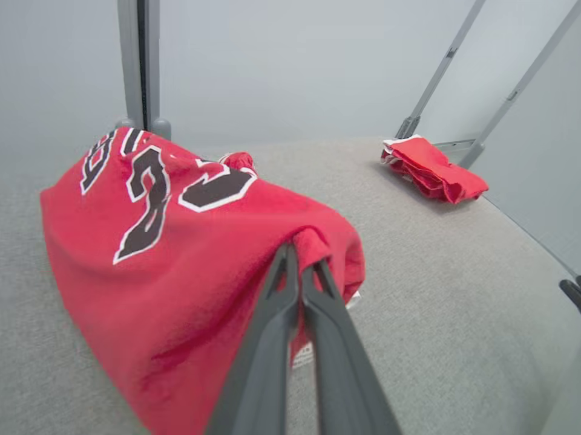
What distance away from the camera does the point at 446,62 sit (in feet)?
3.542

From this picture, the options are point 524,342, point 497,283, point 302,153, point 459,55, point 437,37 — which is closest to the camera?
point 524,342

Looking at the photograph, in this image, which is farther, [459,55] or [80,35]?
[459,55]

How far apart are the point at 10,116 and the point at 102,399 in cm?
59.7

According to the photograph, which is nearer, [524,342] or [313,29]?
[524,342]

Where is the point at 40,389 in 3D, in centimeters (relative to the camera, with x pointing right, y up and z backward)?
(-15.0, -10.3, -17.3)

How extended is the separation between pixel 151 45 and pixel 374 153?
0.467m

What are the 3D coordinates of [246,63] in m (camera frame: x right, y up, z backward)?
(-0.102, 0.354, -0.697)

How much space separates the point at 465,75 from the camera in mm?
1198

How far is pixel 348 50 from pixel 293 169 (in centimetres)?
58.2

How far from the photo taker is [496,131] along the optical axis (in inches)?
44.58

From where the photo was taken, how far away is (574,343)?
343 mm

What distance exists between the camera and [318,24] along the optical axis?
2.369 feet

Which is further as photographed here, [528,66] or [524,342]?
[528,66]

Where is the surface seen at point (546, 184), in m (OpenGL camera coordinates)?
(0.913, 0.120, -0.997)

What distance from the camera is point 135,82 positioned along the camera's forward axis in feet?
2.003

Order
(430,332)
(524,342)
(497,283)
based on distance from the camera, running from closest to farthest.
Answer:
1. (430,332)
2. (524,342)
3. (497,283)

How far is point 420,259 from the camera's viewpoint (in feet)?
1.156

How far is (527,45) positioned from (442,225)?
118.8cm

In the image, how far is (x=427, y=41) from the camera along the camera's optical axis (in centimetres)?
95.6

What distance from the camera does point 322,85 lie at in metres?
0.861

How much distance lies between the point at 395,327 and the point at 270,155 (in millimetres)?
289

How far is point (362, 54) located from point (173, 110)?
54.6 cm
